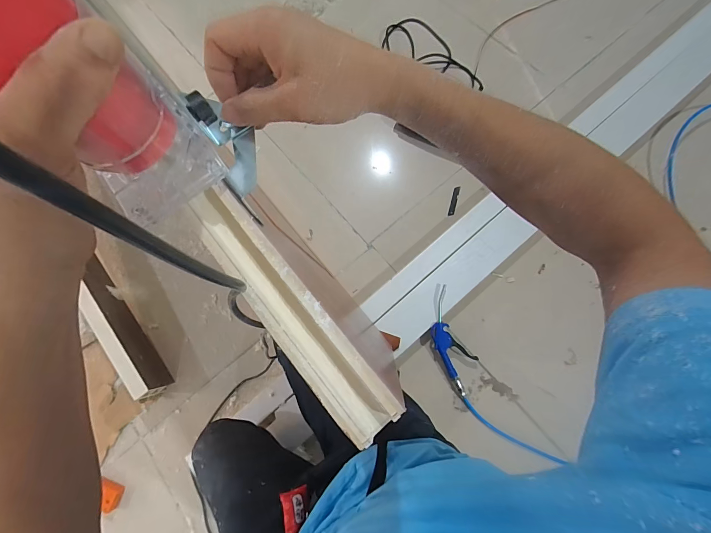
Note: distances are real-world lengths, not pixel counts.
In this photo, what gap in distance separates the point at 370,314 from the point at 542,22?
1225 mm

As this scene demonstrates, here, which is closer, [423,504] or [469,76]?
[423,504]

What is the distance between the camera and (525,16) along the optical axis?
1162 mm

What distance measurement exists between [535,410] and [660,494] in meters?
0.732

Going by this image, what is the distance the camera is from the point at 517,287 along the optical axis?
897 mm

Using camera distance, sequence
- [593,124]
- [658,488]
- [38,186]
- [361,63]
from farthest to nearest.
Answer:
[593,124] > [361,63] > [658,488] > [38,186]

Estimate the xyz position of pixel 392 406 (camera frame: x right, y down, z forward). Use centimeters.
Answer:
(2.4, 9.0, 20.3)

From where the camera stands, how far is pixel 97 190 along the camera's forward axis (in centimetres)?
22.3

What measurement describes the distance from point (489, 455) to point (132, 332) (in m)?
0.999

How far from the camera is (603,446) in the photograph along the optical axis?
0.695 feet

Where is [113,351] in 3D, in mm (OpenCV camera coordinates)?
(-607, 213, 794)

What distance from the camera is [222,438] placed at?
2.143 ft

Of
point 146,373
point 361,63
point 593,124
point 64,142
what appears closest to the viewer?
point 64,142

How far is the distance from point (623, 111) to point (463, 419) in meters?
1.066

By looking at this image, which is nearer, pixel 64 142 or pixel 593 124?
pixel 64 142

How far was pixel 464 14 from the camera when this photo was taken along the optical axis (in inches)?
48.68

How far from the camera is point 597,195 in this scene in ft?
0.779

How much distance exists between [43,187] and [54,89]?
9.7cm

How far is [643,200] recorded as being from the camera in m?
0.230

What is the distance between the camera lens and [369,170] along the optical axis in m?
1.063

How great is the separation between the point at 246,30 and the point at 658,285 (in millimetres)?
336

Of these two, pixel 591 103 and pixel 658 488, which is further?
pixel 591 103

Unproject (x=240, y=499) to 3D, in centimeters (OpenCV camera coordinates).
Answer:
(-20.4, 41.1, 56.0)
